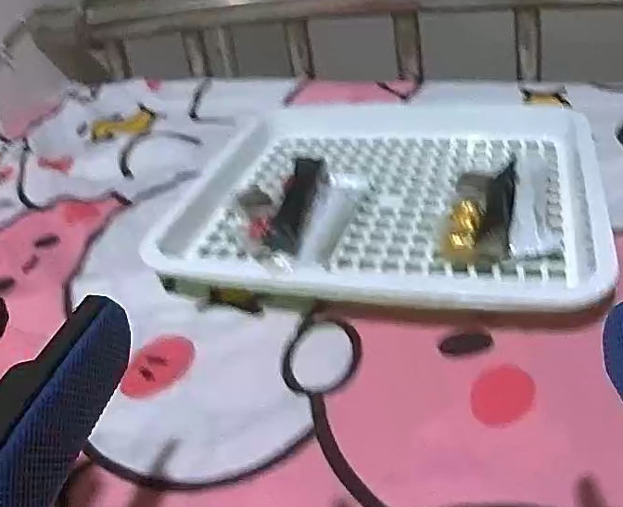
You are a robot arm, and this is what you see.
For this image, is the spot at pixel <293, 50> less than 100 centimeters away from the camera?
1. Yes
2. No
1
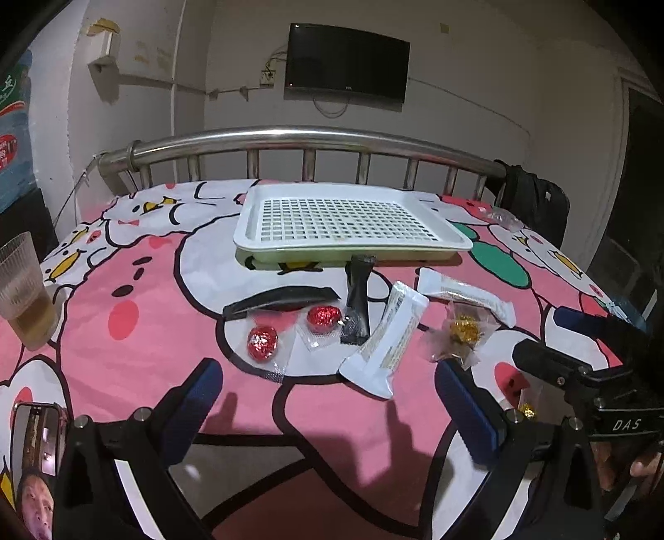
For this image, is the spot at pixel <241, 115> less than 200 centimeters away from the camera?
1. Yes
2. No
1
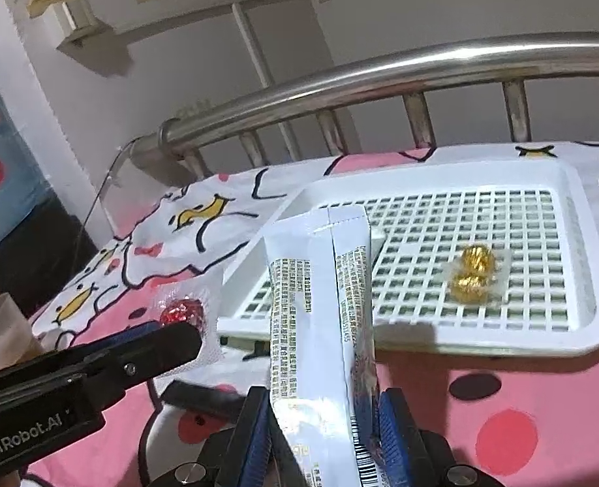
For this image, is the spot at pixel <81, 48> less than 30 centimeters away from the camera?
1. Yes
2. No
2
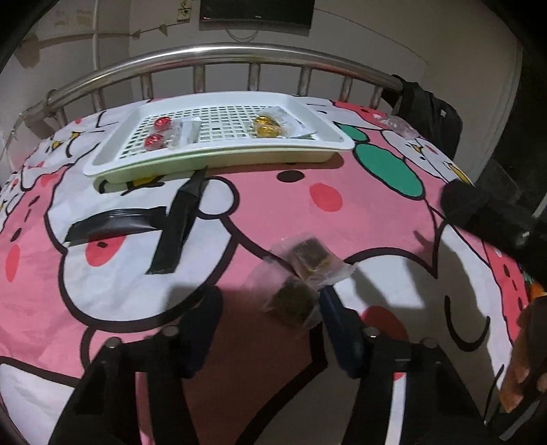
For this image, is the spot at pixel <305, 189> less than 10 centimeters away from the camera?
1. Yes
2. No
2
